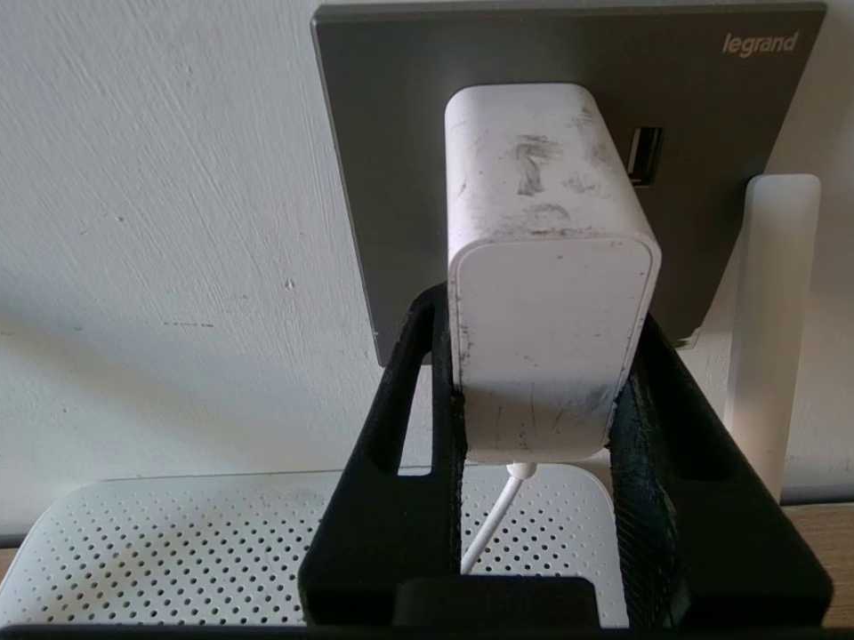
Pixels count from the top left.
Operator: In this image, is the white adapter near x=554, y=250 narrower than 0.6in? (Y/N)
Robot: N
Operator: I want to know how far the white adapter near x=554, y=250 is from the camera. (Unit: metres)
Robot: Relative to the camera, the white adapter near x=554, y=250 sits at a depth of 0.083m.
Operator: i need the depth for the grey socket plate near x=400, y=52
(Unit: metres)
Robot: The grey socket plate near x=400, y=52 lies at roughly 0.103m from the camera.
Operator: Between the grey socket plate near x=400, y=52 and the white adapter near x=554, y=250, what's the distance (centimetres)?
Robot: distance from the grey socket plate near x=400, y=52 to the white adapter near x=554, y=250 is roughly 5.0cm
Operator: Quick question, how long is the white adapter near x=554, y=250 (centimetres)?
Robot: Taking its longest dimension, the white adapter near x=554, y=250 measures about 7.4cm.
